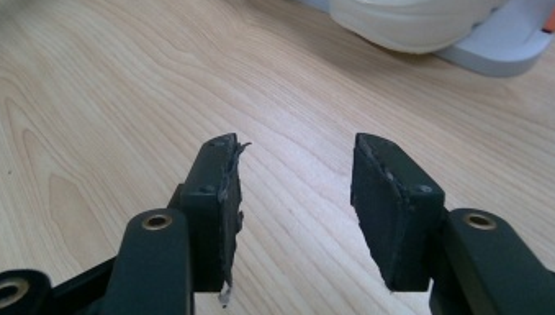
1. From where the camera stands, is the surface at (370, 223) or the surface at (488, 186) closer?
The surface at (370, 223).
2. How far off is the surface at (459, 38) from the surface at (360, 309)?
15.3 cm.
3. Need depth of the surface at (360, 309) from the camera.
16.2 cm.
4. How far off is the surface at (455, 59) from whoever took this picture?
20.8 cm.
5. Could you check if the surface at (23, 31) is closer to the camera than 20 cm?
No.
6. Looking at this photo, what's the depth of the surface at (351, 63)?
22.8 cm.
